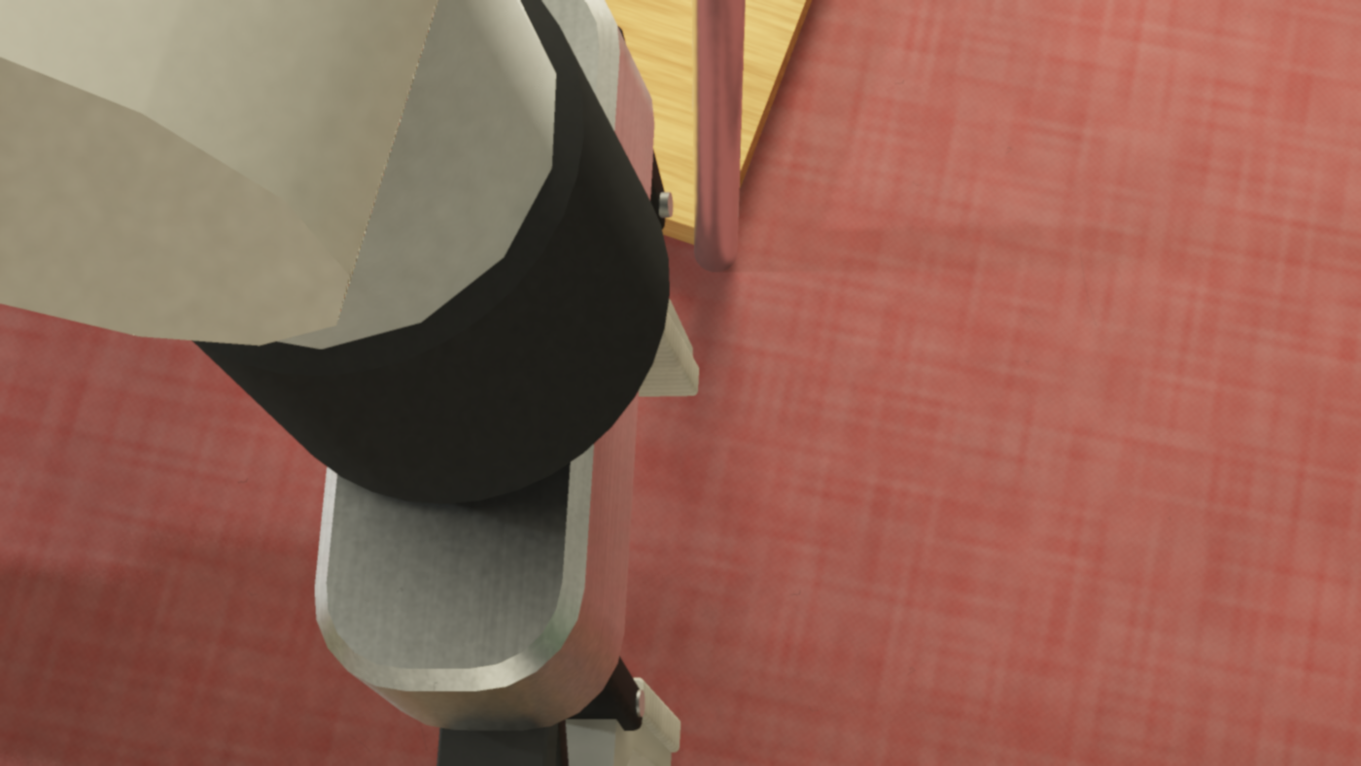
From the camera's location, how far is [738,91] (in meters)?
0.772

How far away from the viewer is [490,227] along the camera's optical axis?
30.2 centimetres

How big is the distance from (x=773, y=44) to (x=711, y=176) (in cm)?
10.5

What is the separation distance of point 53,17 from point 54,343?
705 millimetres

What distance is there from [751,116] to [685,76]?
0.027 m

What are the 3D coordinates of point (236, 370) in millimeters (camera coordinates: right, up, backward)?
(-54, 1, -320)

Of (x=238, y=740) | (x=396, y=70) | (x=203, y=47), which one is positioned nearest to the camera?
(x=203, y=47)

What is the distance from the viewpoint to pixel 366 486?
0.358 metres

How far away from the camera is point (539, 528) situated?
0.357m

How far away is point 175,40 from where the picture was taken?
21.6 cm

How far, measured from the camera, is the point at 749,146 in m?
0.901

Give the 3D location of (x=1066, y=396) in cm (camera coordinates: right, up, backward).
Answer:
(13.0, -0.4, -88.8)

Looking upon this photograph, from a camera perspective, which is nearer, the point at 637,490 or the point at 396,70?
the point at 396,70

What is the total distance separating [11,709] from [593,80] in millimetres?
541

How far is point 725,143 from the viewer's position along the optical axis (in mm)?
801

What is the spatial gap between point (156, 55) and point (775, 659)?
2.166 feet

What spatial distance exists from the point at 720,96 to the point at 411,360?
0.467 metres

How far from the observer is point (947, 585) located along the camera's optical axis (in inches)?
34.15

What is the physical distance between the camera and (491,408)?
1.084 ft

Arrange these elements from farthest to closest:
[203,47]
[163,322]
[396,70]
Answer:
[163,322]
[396,70]
[203,47]

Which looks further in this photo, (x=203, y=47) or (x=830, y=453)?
(x=830, y=453)

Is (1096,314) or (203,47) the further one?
(1096,314)

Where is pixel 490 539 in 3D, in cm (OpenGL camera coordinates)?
(-2.6, -2.1, -35.8)
